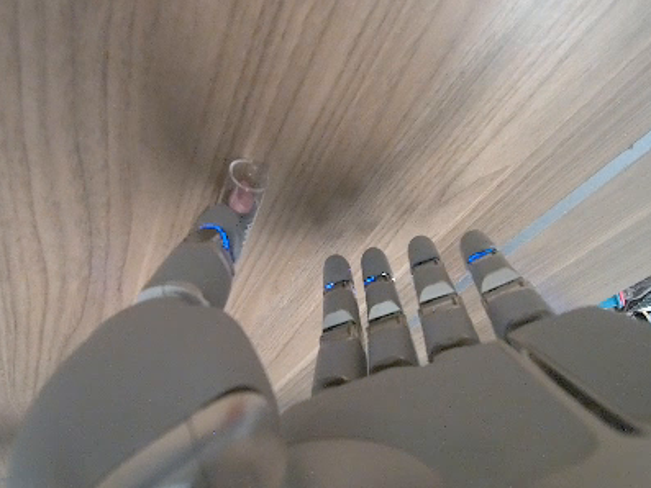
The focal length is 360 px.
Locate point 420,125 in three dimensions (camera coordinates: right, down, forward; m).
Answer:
(0.043, -0.049, 0.176)

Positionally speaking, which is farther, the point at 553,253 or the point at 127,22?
the point at 553,253

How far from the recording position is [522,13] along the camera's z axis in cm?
15.0

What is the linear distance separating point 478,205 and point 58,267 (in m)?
0.242

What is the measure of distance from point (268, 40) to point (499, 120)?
0.388ft

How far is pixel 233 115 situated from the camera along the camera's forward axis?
145 mm

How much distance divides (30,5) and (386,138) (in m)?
0.134

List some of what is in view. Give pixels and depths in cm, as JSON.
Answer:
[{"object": "lipstick", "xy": [248, 176], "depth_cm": 16.5}]

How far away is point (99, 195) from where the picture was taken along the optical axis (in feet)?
0.502

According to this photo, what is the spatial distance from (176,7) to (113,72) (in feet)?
0.096

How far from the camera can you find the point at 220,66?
5.12 inches

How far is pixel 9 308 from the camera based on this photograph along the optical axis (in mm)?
188

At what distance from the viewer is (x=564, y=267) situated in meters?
0.350

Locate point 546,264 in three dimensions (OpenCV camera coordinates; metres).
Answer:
(0.192, 0.018, 0.334)

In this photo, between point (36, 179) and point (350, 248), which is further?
point (350, 248)

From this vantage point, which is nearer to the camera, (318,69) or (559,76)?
(318,69)

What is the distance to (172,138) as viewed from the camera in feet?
0.473

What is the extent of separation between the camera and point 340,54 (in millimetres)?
140
